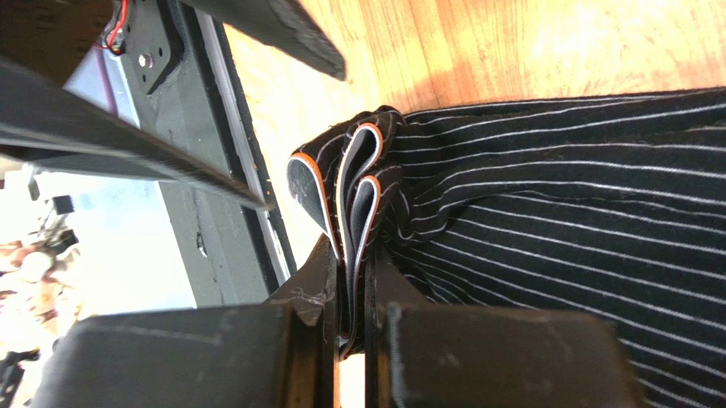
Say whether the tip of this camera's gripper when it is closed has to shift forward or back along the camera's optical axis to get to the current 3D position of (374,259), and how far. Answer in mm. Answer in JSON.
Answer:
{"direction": "back", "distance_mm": 38}

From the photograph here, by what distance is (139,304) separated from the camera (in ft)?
1.443

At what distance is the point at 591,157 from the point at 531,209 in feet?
0.077

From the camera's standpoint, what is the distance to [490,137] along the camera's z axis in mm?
118

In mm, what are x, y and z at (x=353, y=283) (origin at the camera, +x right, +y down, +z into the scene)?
(-1, 23, 105)

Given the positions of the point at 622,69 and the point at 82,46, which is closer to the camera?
the point at 622,69

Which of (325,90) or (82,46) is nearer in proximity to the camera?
(82,46)

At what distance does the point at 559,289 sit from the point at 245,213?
0.622 feet

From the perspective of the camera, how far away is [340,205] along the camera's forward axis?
0.341 feet

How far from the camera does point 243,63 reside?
0.208 metres

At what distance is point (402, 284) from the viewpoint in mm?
92

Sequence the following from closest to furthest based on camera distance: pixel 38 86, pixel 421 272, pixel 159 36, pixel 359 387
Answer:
pixel 38 86 → pixel 421 272 → pixel 359 387 → pixel 159 36

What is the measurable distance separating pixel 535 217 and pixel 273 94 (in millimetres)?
144

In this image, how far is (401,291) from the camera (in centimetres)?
8.7

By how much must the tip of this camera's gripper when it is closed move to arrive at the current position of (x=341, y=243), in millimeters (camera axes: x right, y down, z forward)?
(-4, -5, -41)

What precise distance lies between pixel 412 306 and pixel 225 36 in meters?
0.234

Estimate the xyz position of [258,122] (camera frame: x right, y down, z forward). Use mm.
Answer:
(-57, -47, 210)

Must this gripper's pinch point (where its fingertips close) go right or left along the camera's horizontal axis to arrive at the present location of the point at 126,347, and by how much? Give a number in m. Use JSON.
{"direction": "left", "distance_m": 0.020}

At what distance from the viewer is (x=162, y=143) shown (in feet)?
0.306

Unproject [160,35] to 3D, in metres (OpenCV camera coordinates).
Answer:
(-0.136, -0.115, 0.249)

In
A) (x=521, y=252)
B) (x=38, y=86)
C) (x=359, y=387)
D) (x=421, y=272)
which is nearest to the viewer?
(x=38, y=86)

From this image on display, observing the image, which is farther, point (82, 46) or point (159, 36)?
point (159, 36)

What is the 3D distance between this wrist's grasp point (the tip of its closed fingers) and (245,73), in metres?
0.126

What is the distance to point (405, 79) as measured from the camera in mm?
140

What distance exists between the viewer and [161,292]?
0.373 metres

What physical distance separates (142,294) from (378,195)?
42.6 centimetres

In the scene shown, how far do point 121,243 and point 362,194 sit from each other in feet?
1.469
